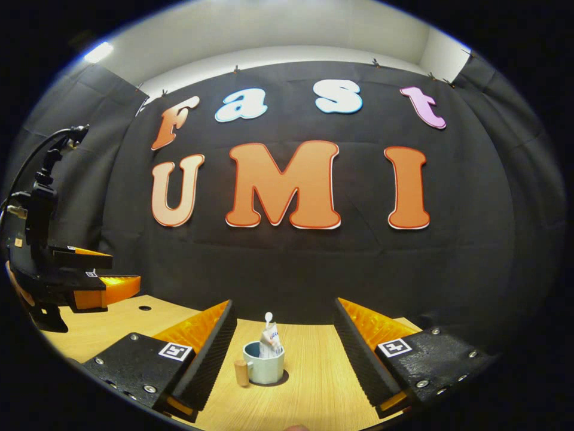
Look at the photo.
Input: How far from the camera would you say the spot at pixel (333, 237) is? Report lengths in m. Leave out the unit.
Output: 0.547
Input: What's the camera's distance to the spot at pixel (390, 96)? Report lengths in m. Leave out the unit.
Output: 0.577
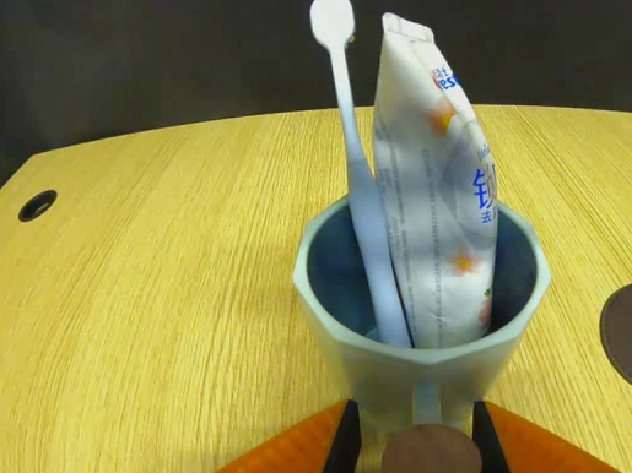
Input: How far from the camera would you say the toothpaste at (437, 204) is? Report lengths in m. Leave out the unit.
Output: 0.114
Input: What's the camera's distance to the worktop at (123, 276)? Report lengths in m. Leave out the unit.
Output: 0.269
